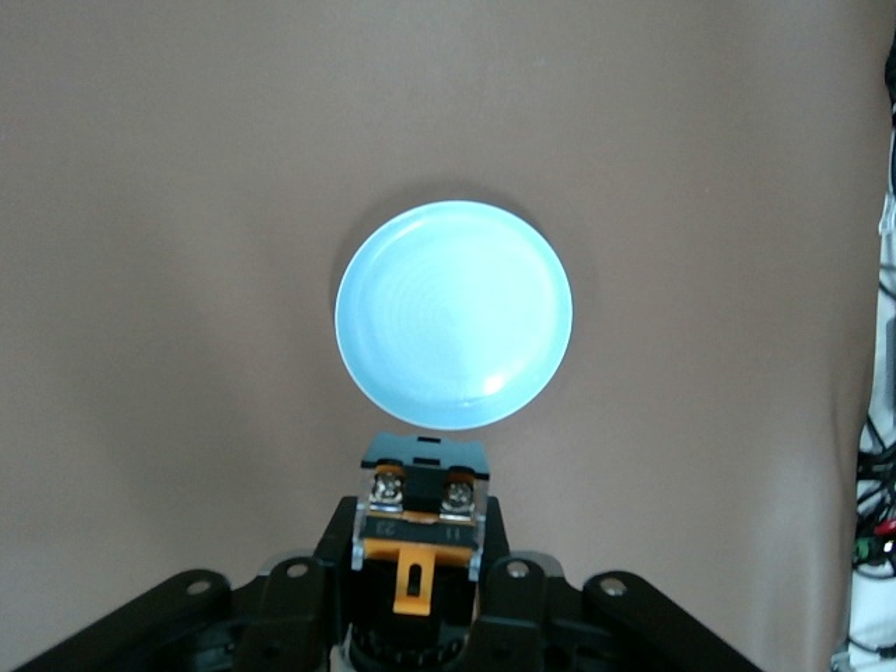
From where the picture was taken, the switch is about 11.3 centimetres away.
The real width of the blue plate is roughly 18.5 centimetres.
